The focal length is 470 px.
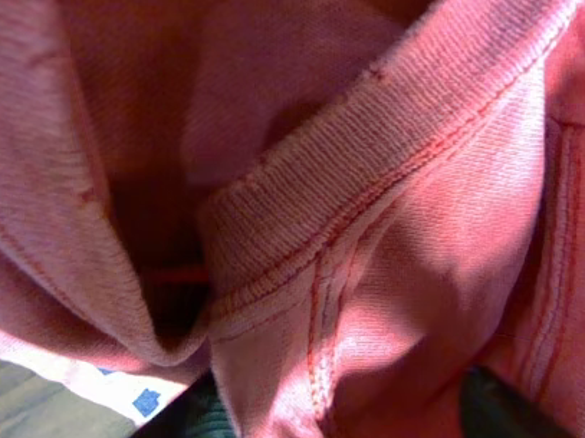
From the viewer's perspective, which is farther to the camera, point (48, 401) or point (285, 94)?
point (48, 401)

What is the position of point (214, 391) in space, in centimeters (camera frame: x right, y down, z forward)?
(-1.3, 3.0, 8.3)

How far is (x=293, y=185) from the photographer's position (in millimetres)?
71

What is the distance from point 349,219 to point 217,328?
2.7 cm

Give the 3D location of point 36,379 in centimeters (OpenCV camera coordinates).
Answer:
(-9.0, 5.7, 17.5)

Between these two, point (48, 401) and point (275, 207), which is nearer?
point (275, 207)

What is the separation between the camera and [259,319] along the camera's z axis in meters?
0.076

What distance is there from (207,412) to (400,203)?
0.046m

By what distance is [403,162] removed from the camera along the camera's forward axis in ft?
0.225

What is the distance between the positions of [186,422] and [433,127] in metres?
0.057

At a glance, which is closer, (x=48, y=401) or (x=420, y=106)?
(x=420, y=106)

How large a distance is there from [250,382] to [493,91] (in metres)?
0.060

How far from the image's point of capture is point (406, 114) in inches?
2.64

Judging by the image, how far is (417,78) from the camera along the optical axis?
6.6cm

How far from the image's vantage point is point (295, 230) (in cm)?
7.2

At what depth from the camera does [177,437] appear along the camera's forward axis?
0.067 metres

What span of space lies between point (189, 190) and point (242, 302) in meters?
0.021

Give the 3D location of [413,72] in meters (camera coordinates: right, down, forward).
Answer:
(0.017, -0.021, 0.066)

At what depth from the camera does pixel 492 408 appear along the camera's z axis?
0.234 feet

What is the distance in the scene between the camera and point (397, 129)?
2.66 inches
